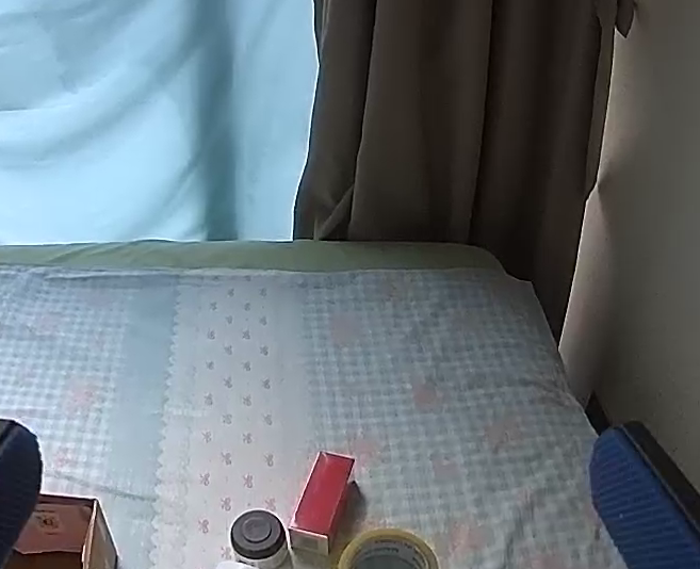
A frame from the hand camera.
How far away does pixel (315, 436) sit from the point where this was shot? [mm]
about 753 mm
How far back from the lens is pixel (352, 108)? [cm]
about 96.3 cm
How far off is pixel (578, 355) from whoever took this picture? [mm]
about 1117 mm
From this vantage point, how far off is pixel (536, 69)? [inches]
about 38.0 in
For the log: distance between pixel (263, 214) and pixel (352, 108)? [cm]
about 39.7 cm
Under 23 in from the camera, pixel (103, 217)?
no
